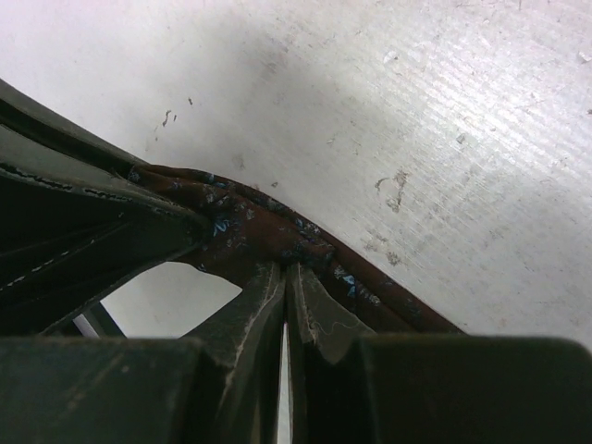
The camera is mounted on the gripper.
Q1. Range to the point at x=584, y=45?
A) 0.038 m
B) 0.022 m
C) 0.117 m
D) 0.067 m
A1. C)

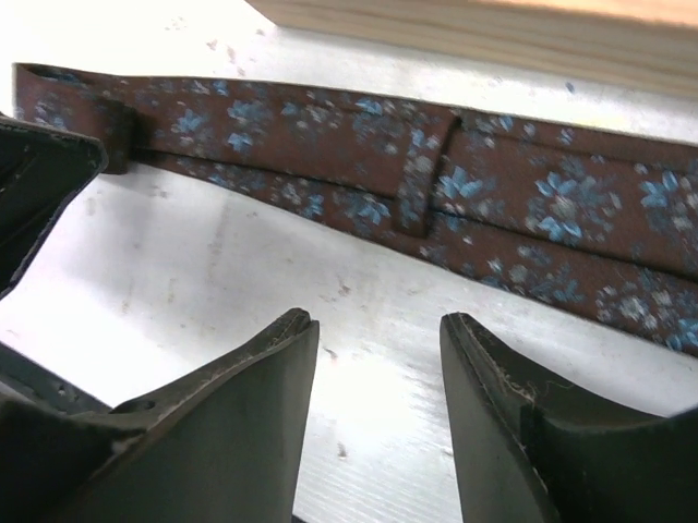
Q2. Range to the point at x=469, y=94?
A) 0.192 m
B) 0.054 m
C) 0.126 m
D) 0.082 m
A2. A)

